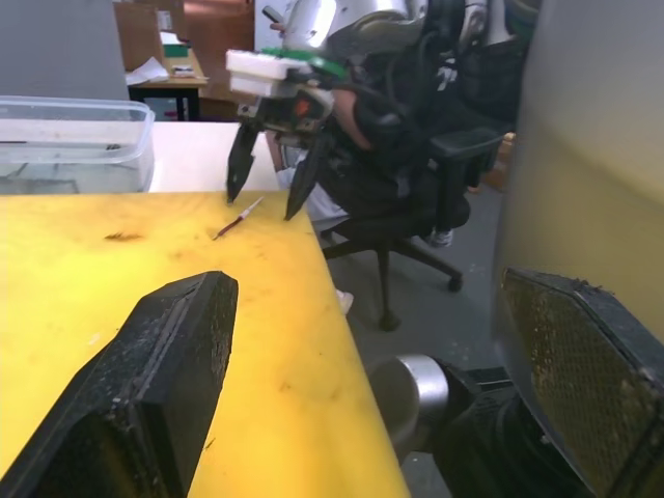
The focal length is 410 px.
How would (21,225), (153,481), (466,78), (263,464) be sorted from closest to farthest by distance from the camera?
1. (153,481)
2. (263,464)
3. (21,225)
4. (466,78)

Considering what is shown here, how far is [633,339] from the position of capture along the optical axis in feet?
0.212

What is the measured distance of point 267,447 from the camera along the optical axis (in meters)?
0.204

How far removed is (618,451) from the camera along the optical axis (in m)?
0.063

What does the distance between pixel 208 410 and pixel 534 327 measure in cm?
6.9

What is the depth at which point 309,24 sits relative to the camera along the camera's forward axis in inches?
13.61

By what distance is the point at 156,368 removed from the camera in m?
0.059

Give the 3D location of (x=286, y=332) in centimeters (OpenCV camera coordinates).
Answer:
(-2.9, 5.5, 26.8)

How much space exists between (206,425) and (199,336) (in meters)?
0.019

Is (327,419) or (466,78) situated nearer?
(327,419)

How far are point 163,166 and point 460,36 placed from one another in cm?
35.1

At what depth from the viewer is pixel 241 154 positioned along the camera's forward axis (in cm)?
37.2

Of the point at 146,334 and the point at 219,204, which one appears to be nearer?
the point at 146,334

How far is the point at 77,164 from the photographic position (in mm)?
399

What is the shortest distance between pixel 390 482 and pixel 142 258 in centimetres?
23.6

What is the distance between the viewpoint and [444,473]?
0.358 metres

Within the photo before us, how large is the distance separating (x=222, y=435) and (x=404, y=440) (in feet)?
0.775

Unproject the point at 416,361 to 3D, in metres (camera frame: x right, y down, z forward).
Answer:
(0.088, 0.116, 0.417)

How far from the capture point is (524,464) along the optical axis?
28.6cm

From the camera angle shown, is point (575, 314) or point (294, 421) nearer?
point (575, 314)

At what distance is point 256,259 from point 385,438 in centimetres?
17.1

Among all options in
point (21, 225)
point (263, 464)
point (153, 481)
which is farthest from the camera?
point (21, 225)

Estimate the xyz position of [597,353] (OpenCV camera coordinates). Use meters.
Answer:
(0.044, 0.018, 0.067)
